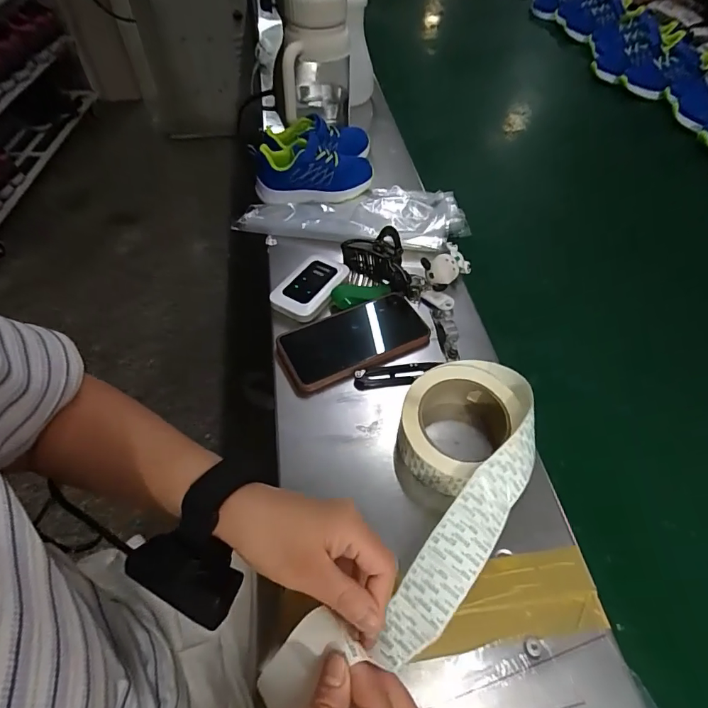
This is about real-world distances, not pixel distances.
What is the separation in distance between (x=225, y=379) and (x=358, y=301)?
36.32 inches

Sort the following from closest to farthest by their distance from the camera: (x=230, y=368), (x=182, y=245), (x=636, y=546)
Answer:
(x=636, y=546)
(x=230, y=368)
(x=182, y=245)

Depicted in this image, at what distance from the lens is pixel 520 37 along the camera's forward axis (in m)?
1.222

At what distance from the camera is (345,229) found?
1.955ft

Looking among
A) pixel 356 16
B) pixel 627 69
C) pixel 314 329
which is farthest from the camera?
pixel 627 69

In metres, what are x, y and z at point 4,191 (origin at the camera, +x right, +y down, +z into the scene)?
(-1.278, -0.593, 1.632)

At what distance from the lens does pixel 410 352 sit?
0.495 m

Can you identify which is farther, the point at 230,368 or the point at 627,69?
the point at 230,368

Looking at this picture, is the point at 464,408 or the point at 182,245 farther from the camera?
the point at 182,245

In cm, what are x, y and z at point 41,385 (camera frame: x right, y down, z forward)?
(-19.8, 2.0, 28.2)

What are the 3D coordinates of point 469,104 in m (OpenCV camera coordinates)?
(0.285, -0.616, 1.102)

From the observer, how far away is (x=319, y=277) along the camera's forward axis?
1.756ft

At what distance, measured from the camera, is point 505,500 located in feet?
1.148

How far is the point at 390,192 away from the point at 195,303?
3.352 feet

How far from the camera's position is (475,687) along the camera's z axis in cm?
31.1

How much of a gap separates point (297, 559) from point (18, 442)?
0.192 meters

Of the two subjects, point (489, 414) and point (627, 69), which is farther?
point (627, 69)

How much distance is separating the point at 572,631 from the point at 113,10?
269.0 cm

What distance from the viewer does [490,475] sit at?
1.152 feet

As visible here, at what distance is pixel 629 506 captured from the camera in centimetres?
41.2

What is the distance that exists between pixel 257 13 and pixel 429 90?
4.960 feet

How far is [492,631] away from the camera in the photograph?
1.088 ft

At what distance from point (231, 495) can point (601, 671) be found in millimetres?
288
